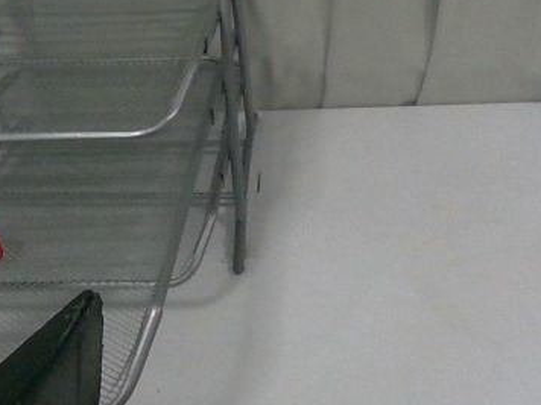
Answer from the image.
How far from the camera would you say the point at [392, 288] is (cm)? 48.7 centimeters.
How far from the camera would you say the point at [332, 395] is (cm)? 40.7 centimeters.
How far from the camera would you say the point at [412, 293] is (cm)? 48.3 centimeters.
